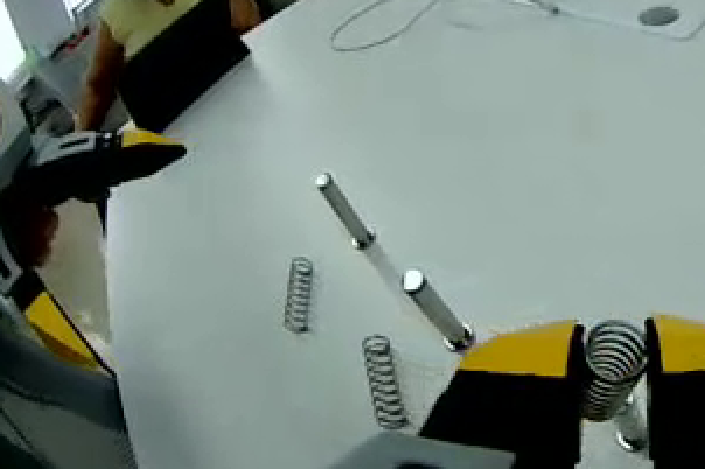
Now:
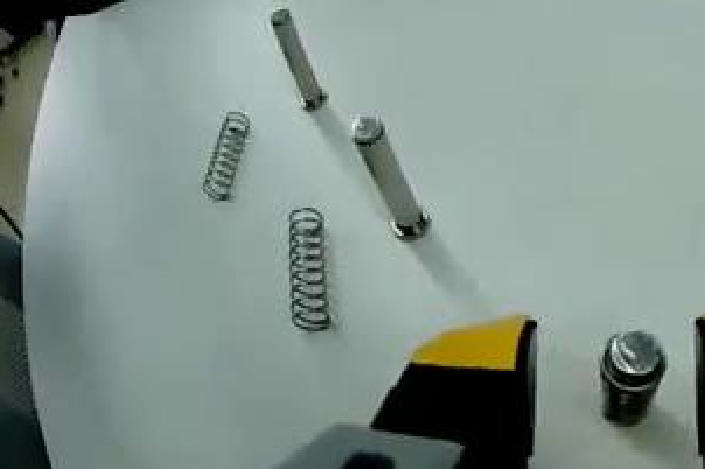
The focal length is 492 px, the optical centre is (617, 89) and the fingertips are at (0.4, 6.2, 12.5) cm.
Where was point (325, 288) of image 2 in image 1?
[399, 396]
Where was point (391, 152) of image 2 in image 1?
[434, 294]
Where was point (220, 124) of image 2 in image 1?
[288, 269]
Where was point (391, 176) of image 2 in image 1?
[438, 309]
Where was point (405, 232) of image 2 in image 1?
[456, 345]
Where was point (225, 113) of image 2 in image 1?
[290, 258]
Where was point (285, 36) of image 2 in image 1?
[331, 194]
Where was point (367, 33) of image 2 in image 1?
[399, 173]
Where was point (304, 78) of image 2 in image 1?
[352, 223]
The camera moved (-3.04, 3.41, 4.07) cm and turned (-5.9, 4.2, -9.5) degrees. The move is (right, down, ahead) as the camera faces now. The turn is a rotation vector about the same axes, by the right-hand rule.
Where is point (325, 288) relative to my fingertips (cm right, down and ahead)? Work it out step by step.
Same point in image 1: (399, 396)
Lens distortion: too large to triangulate
Depth by eye ≈ 15.8 cm
Right of the camera ≈ -11.5 cm
Down from the camera ≈ 7.8 cm
Offset = (right, down, depth) - fingertips = (-11.5, 7.8, 15.8) - (0.4, 6.2, 12.5) = (-11.9, 1.6, 3.3) cm
Would the fingertips close on that exact spot? no
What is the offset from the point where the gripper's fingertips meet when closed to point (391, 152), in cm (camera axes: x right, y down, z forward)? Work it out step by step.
Same point in image 1: (434, 294)
Lens distortion: too large to triangulate
Depth by eye ≈ 15.7 cm
Right of the camera ≈ -7.9 cm
Down from the camera ≈ 2.2 cm
Offset = (right, down, depth) - fingertips = (-7.9, 2.2, 15.7) - (0.4, 6.2, 12.5) = (-8.3, -4.0, 3.2) cm
Would the fingertips close on that exact spot? no
